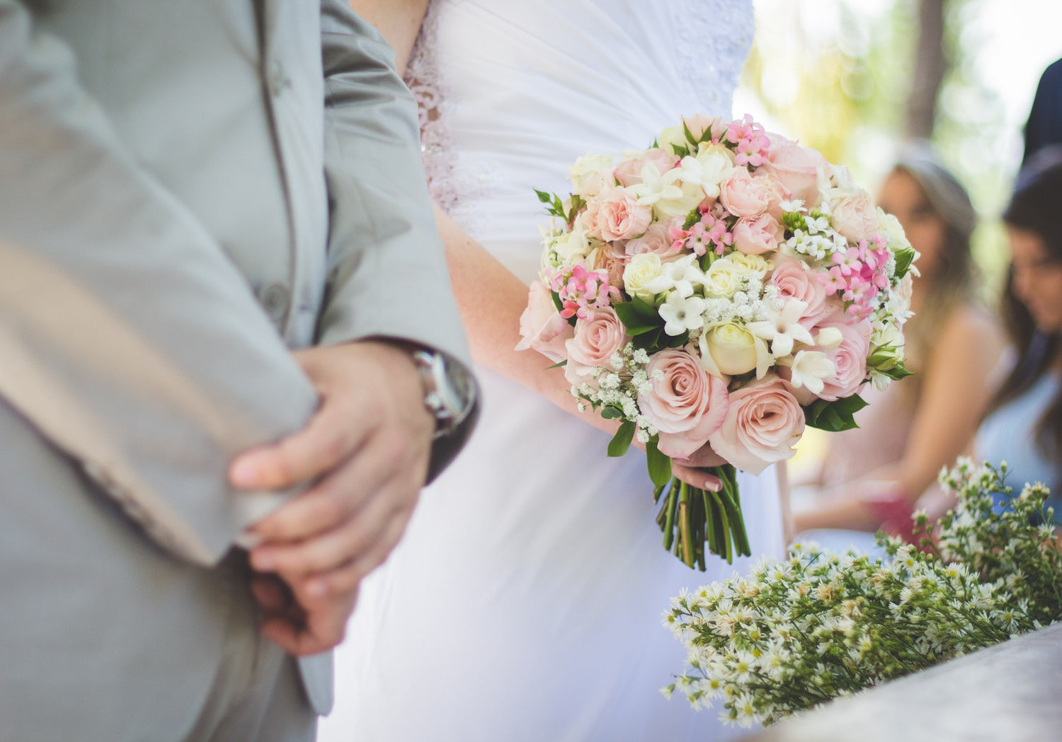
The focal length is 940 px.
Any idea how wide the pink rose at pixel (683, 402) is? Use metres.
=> 0.060 m wide.
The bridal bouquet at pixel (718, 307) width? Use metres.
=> Close to 0.255 m.
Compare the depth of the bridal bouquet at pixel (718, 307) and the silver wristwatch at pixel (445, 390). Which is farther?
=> The bridal bouquet sits farther back.
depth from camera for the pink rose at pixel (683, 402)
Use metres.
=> That's 0.622 m.
